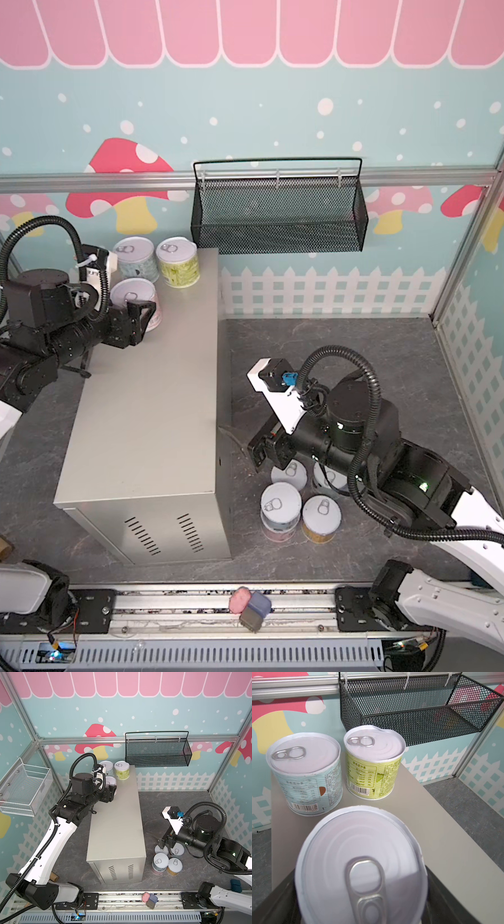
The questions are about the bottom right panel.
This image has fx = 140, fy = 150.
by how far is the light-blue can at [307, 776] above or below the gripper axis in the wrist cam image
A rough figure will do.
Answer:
Up: 4 cm.
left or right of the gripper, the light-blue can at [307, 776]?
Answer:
Left.
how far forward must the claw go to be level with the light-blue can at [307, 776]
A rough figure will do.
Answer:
6 cm.
